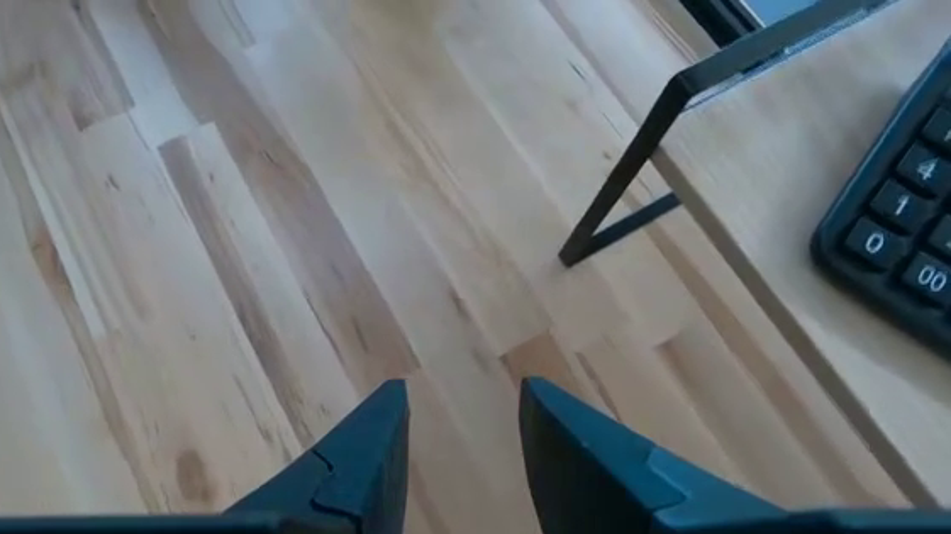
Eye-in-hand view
- Sideways move to line up with the black calculator, please. Roughly is fine.
- right: 6 in
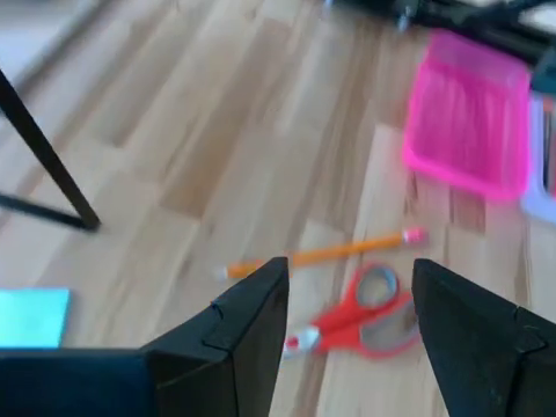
- Sideways move to line up with the orange pencil, please. Roughly is fine.
- right: 3 in
